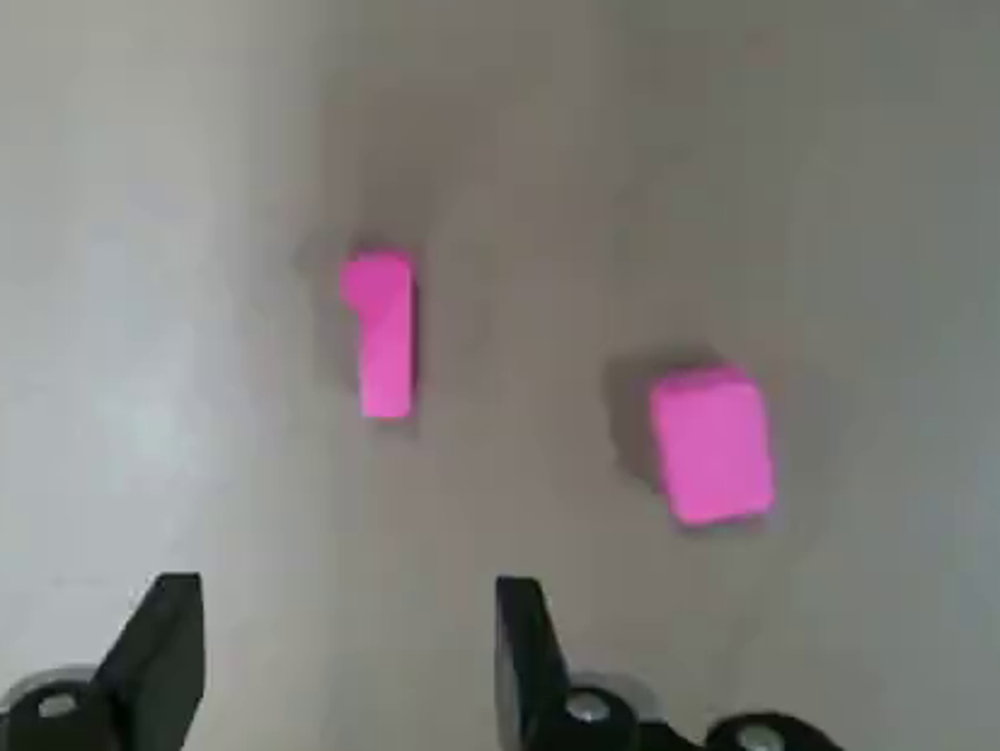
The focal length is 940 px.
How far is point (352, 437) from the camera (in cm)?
23.3
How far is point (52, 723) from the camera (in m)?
0.102
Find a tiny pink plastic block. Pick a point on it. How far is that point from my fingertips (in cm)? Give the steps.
Where the fingertips would meet: pixel (351, 618), depth: about 15.6 cm
Tiny pink plastic block: pixel (705, 410), depth: about 21.3 cm
Forward = object depth - fingertip depth = 21.3 - 15.6 = 5.7 cm
Right of the fingertips: about 7.7 cm
Down from the fingertips: about -2.9 cm
Total distance = sqrt(forward^2 + right^2 + down^2) = sqrt(5.7^2 + 7.7^2 + (-2.9)^2) = 10.0 cm
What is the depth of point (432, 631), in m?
0.245
